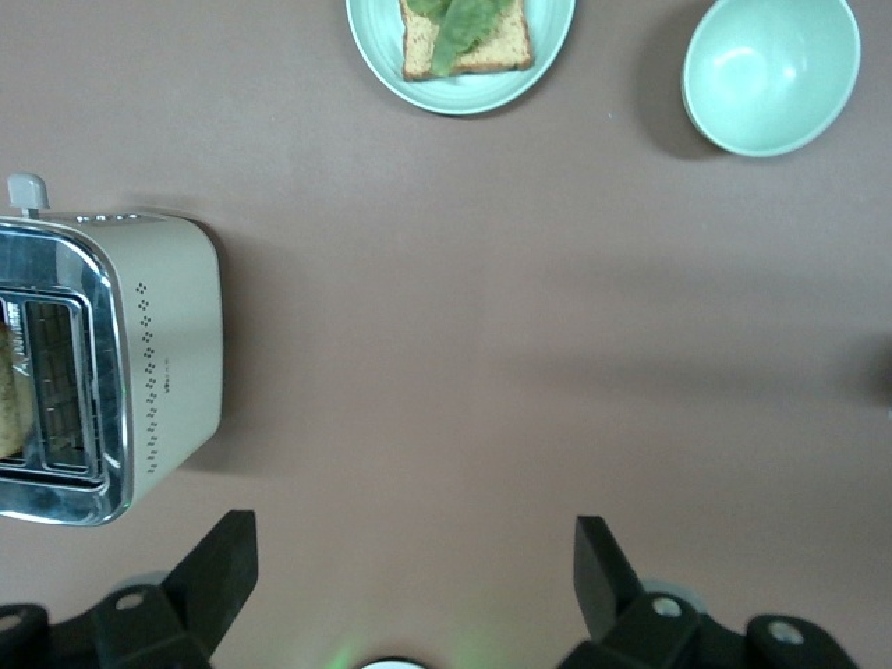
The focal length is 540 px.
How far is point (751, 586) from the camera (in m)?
0.616
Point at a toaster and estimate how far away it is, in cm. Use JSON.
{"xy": [113, 363], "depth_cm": 40.6}
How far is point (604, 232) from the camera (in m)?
0.528
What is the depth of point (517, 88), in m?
0.484
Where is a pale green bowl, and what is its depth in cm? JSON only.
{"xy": [770, 73], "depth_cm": 47.1}
